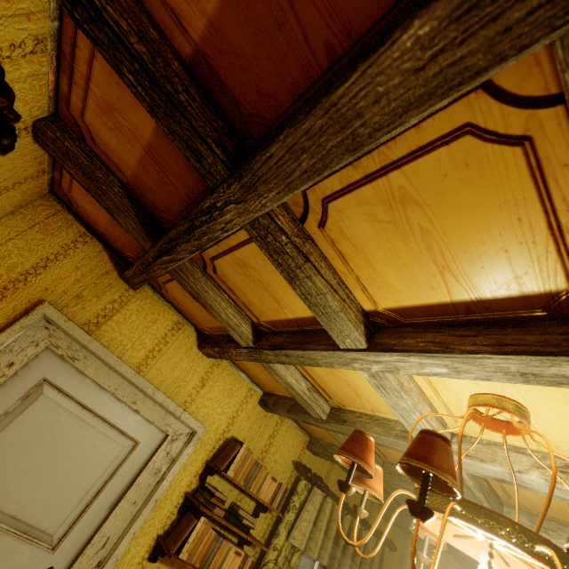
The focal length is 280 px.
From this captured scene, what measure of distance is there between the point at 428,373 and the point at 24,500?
7.95 ft

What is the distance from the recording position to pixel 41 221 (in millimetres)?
1950

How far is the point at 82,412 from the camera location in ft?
6.49

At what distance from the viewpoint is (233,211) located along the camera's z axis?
99cm

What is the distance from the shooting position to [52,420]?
1.86m

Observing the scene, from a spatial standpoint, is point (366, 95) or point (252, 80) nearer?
point (366, 95)

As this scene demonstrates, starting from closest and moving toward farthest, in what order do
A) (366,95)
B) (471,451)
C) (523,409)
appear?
(366,95) → (523,409) → (471,451)

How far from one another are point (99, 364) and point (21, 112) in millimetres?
1551

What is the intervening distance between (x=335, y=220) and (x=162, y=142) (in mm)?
755

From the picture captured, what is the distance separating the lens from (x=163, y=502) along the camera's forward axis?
84.4 inches

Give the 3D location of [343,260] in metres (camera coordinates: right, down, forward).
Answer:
(0.22, -0.09, 1.07)

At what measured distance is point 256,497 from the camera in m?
2.33

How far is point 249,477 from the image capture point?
2.36 metres

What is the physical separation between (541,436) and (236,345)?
1.60 m

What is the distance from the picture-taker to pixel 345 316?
44.3 inches

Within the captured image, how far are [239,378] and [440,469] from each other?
2.20 meters

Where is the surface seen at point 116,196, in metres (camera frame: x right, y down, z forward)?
(-0.86, -0.45, 1.45)

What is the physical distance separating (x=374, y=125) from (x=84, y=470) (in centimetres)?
258

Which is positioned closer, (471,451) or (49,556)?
(471,451)

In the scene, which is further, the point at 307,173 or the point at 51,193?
the point at 51,193

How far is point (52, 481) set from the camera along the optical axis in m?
1.82

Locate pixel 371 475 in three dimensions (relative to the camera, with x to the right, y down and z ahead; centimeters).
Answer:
(32, 71, 106)

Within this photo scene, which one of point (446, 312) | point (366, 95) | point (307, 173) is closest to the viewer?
point (366, 95)
